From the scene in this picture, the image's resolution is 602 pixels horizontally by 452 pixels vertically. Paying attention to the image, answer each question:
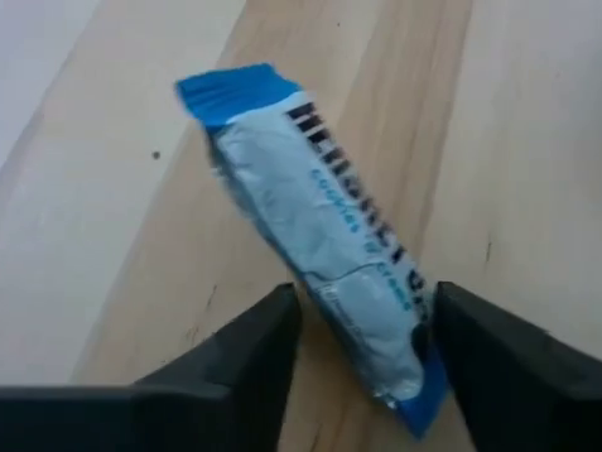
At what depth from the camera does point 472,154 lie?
0.337 feet

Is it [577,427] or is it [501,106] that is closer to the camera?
[577,427]

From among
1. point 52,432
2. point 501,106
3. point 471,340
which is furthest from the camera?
point 501,106

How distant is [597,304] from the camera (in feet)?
0.300

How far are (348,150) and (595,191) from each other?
0.209 feet

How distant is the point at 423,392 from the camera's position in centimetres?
8.9

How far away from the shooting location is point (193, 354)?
0.069m

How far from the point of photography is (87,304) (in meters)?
0.098

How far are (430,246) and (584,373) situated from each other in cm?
4.4

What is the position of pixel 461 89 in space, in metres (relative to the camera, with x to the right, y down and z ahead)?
(0.043, -0.037, 0.108)

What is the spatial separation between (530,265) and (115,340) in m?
0.099

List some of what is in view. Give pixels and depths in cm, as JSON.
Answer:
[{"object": "blue-and-white candy bar", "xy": [327, 239], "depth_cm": 8.8}]

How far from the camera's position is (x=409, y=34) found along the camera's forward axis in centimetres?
11.3

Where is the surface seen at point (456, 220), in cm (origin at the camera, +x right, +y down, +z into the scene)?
(3.8, -0.1, 9.8)

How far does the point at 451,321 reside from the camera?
89 millimetres

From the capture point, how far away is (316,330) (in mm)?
95

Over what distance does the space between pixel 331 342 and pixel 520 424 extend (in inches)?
1.65
